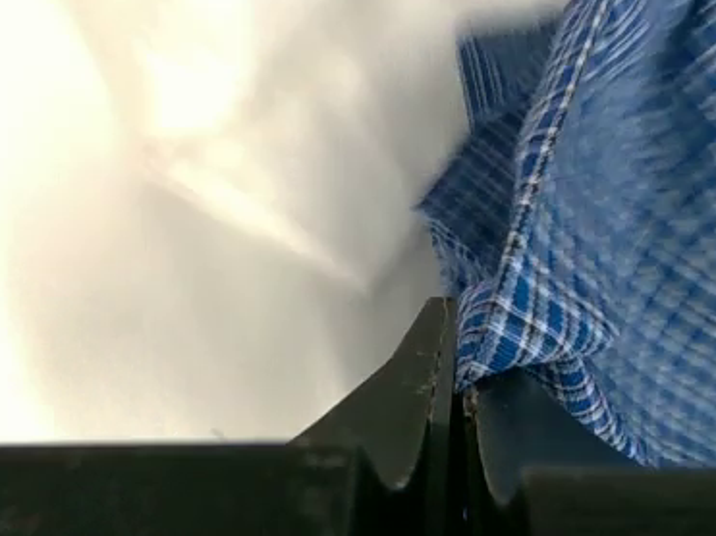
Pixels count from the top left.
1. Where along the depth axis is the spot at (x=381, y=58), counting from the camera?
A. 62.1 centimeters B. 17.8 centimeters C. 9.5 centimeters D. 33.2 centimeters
D. 33.2 centimeters
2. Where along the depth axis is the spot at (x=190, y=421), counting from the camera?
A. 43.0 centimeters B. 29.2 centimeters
B. 29.2 centimeters
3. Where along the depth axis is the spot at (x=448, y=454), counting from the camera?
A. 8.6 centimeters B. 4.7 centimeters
A. 8.6 centimeters
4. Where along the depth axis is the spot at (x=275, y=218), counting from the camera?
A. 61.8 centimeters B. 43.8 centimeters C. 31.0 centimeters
C. 31.0 centimeters
